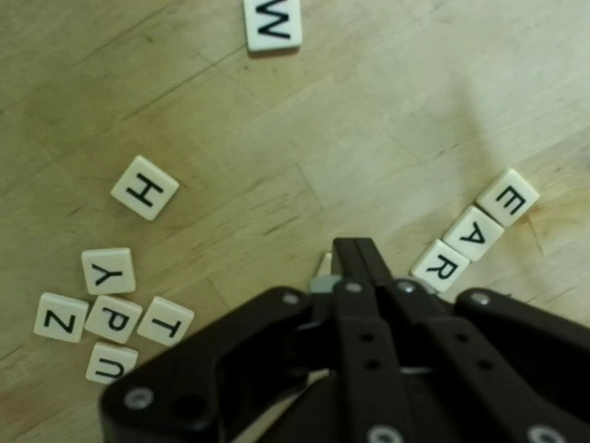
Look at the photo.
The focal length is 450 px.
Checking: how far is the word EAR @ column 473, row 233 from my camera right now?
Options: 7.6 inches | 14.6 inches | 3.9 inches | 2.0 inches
7.6 inches
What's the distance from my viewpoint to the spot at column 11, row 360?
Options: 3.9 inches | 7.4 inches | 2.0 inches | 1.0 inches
7.4 inches
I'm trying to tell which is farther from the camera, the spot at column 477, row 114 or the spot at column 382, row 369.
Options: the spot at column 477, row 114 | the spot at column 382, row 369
the spot at column 477, row 114
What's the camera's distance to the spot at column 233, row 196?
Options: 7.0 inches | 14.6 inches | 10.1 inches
7.0 inches
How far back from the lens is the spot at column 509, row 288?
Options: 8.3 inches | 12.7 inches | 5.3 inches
8.3 inches
